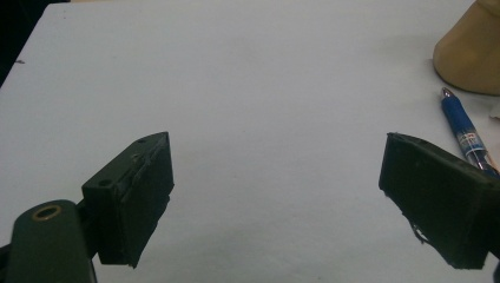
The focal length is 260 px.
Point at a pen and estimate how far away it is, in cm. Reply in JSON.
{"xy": [466, 137], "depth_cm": 17.8}
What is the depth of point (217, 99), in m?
0.203
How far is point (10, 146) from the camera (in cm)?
16.3
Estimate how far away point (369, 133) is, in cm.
18.7
